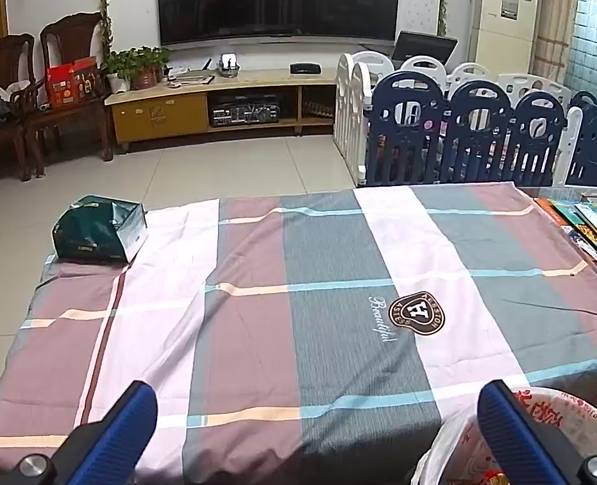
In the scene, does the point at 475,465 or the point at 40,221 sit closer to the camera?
the point at 475,465

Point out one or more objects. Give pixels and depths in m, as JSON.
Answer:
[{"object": "checked cloth", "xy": [332, 272], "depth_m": 0.586}, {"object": "green tissue box", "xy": [98, 237], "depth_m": 0.586}, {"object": "bin", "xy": [435, 478], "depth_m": 0.305}]

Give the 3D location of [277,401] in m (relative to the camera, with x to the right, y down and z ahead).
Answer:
(-0.024, 0.169, 0.398)

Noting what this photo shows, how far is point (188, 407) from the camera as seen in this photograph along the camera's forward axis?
38.9cm

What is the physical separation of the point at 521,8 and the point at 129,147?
2908 millimetres

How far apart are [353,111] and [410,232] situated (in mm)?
1364

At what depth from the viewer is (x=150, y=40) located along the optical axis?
2352mm

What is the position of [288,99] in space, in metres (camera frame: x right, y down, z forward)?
(-0.071, -0.924, 2.422)

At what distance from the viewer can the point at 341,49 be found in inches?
102.95

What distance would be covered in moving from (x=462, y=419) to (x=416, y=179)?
1.633 meters

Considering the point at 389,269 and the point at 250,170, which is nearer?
the point at 389,269

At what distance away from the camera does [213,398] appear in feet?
1.310

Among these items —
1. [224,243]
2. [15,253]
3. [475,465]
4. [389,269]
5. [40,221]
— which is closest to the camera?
[475,465]

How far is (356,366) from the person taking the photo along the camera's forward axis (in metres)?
0.438

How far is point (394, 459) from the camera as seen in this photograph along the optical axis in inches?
14.63

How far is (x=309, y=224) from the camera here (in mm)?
700

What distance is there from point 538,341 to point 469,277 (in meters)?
0.155

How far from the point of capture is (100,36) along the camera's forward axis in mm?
2277
